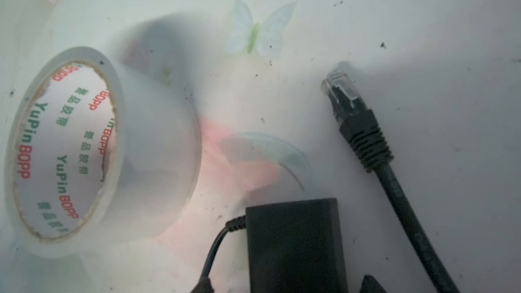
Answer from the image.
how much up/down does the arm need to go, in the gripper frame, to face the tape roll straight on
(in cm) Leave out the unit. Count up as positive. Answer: 1.7
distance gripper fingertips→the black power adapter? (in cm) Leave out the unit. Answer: 1.6
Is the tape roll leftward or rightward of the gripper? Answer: left
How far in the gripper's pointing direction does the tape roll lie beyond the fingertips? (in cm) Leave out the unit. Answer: 8.8
